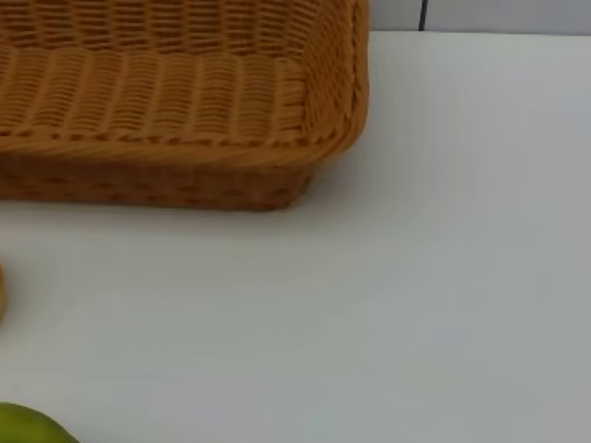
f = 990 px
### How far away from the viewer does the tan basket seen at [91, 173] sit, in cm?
52.0

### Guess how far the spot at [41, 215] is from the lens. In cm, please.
55.3

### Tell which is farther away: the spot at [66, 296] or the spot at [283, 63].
spot at [283, 63]

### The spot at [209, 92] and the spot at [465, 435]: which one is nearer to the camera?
spot at [465, 435]

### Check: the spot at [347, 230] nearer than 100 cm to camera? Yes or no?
Yes.

